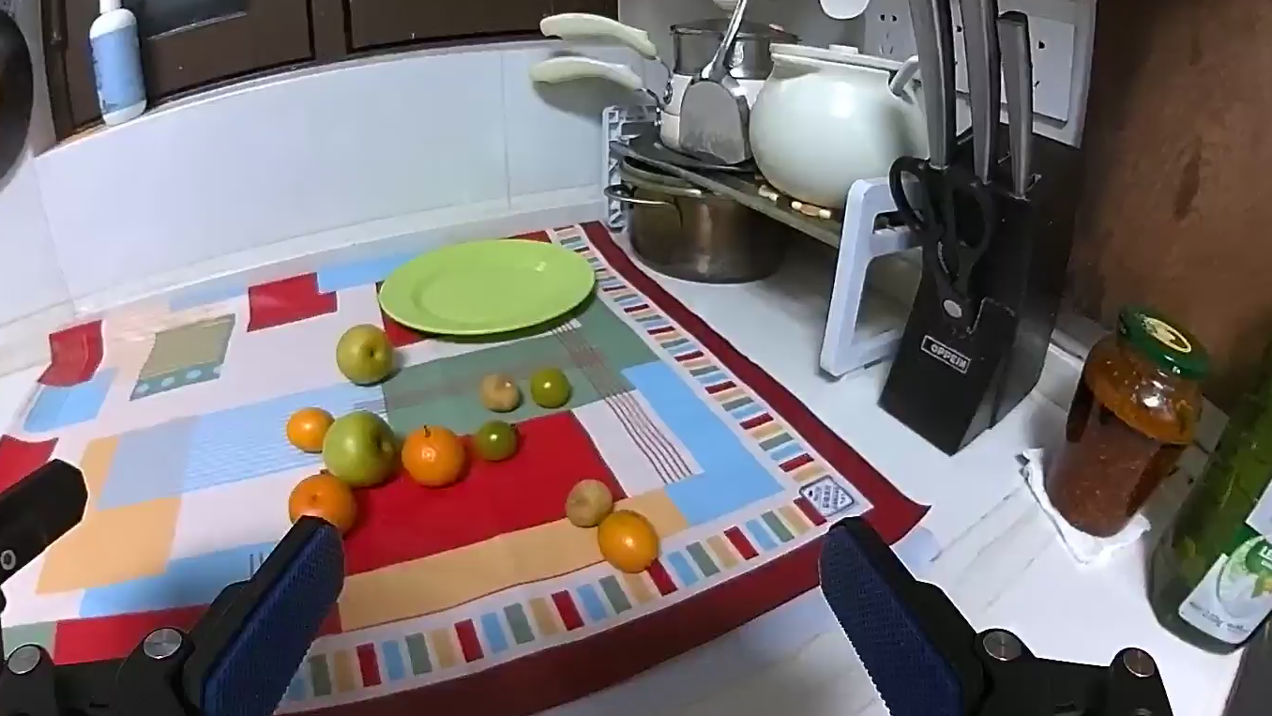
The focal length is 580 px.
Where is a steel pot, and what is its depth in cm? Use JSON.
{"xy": [691, 233], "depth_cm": 59.2}
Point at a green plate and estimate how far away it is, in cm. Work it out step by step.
Position in the image: (477, 288)
Endpoints: (379, 293), (593, 282)
Size in pixels = √((593 - 379)² + (293 - 282)²) = 214 px
Actual size ≈ 22.1 cm
Distance from the camera = focal length × actual size / size in pixels = 580 × 22.1 / 214 = 59.9 cm
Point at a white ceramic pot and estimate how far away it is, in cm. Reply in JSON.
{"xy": [832, 114], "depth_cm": 37.9}
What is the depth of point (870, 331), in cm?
52.4
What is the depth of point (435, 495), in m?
0.351
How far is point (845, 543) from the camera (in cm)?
9.7
